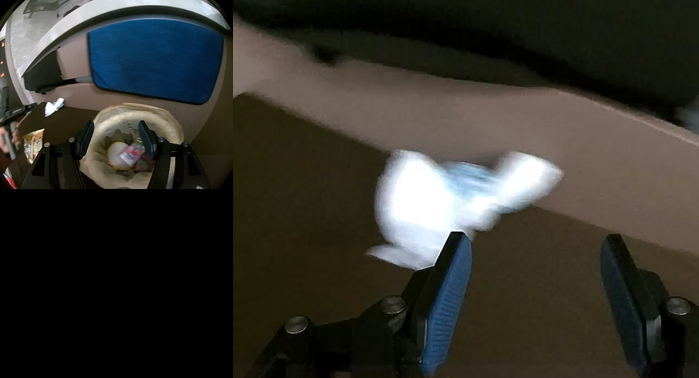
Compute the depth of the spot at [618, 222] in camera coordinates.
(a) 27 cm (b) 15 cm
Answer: (a)
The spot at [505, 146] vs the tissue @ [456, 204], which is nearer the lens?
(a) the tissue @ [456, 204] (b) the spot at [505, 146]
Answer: (a)
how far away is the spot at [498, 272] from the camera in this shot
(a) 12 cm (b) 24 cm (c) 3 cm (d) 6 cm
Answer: (b)
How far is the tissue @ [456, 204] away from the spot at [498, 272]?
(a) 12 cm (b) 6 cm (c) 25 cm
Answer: (b)
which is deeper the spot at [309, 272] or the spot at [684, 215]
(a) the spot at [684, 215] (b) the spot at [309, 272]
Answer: (a)
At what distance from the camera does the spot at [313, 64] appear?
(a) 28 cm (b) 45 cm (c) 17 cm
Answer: (a)
